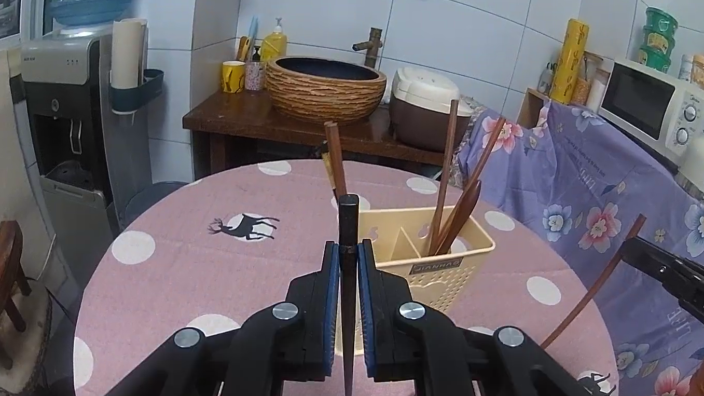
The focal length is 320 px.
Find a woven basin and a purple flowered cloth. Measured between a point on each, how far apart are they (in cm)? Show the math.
Woven basin: pixel (308, 88), depth ≈ 83.7 cm
Purple flowered cloth: pixel (570, 177), depth ≈ 91.9 cm
Offset in the image plane ≈ 92.0 cm
Depth offset = 91.9 - 83.7 = 8.2 cm
Distance = √(offset in the image plane² + depth offset²) = √(92.0² + 8.2²) = 92.4 cm
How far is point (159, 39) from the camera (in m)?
0.771
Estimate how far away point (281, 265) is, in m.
0.416
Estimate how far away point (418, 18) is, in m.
1.142
